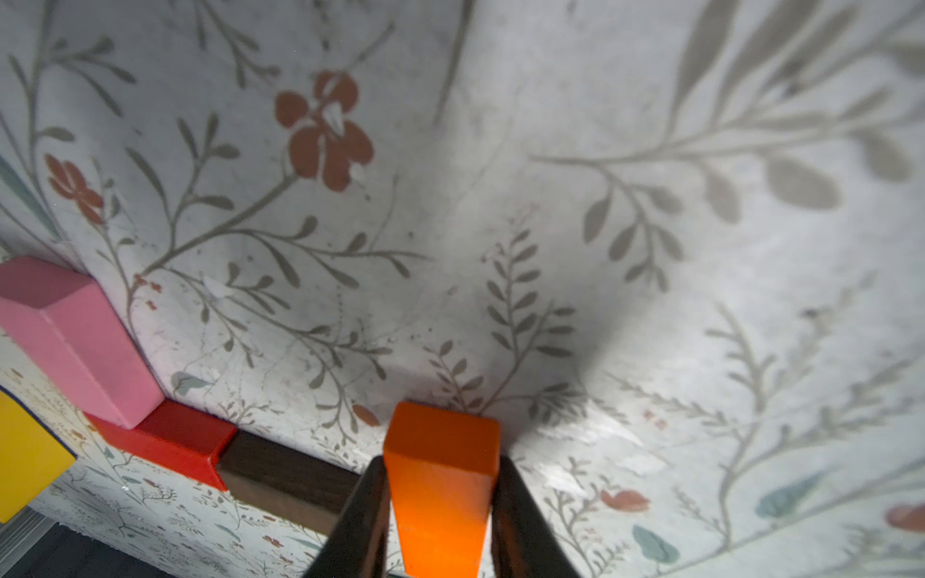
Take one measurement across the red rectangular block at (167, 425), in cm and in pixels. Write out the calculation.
Physical span ≈ 2.9 cm
Edge pixels: (152, 462), (177, 402)
Apparent span = √((177 - 152)² + (462 - 402)²) = 65 px
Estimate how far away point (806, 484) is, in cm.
7.4
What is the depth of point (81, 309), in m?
0.100
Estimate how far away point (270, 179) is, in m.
0.067
